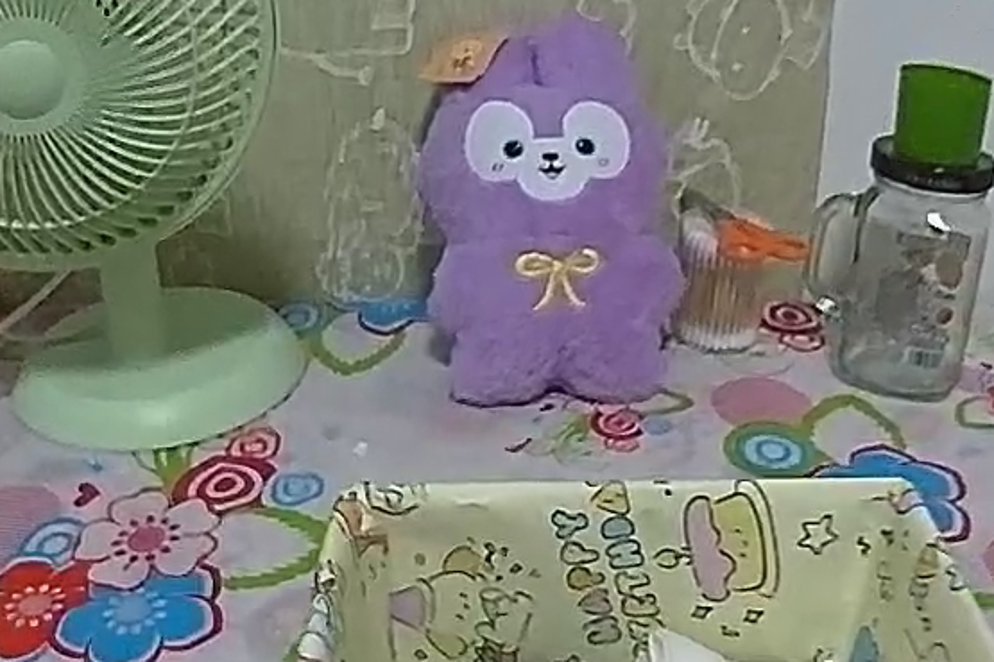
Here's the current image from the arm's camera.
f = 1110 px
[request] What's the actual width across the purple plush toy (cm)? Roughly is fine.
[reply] roughly 13cm
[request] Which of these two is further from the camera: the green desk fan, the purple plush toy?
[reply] the purple plush toy
